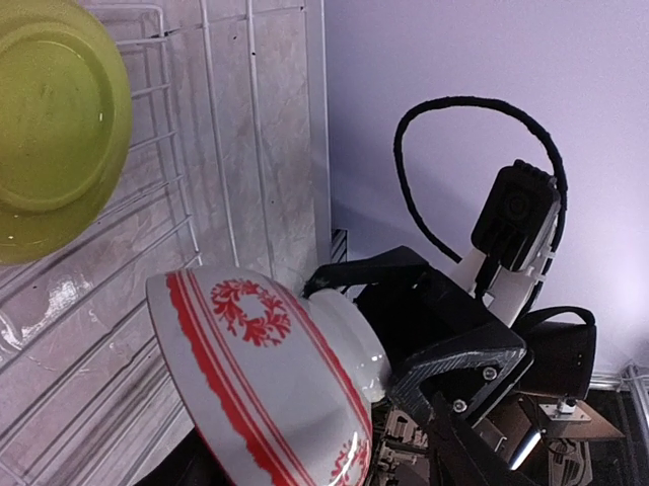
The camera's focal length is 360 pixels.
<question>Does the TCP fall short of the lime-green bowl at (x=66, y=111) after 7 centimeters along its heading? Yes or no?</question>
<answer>no</answer>
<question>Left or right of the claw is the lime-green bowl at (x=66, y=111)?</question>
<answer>left</answer>
